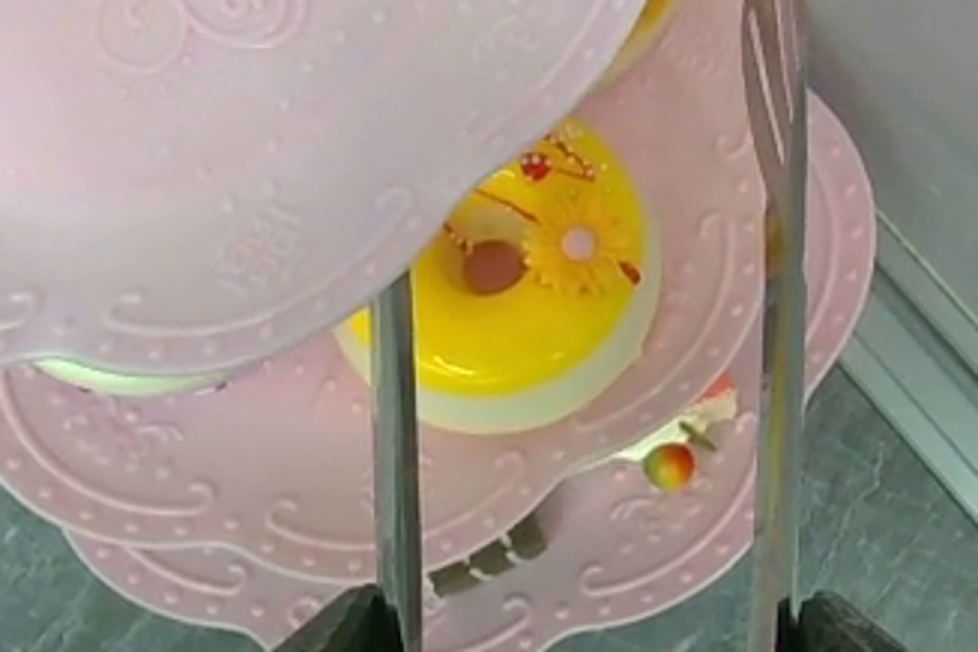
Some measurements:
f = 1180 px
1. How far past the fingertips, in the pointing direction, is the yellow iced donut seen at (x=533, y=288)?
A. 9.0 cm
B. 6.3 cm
A
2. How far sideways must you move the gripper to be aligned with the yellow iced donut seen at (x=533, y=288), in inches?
Left 0.4 in
